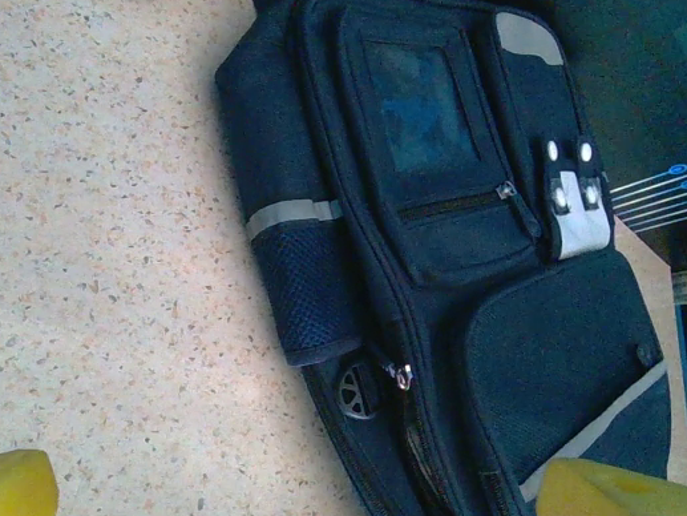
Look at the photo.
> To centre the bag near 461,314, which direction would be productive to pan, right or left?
right
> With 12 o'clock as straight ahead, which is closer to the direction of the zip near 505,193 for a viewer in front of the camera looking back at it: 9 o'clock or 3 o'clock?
9 o'clock
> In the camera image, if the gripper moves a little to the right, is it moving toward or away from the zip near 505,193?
toward
